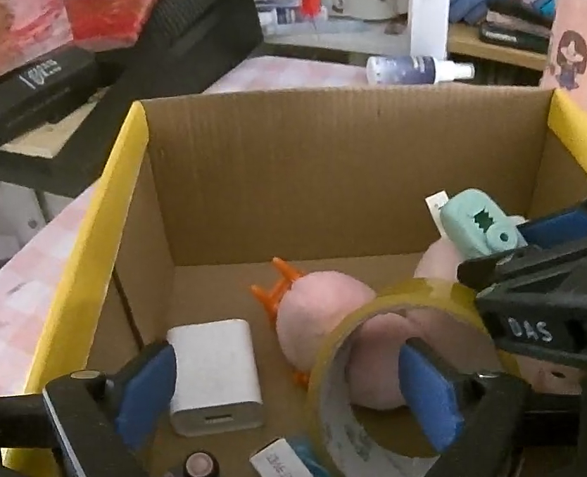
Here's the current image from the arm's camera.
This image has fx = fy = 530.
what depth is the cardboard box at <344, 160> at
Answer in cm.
28.2 cm
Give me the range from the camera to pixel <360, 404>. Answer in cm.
22.6 cm
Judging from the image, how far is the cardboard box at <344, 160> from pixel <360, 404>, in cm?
12.9 cm
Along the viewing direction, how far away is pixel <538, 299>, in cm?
12.1 cm
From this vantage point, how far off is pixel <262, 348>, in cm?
27.6 cm
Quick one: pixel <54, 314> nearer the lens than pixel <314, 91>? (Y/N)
Y
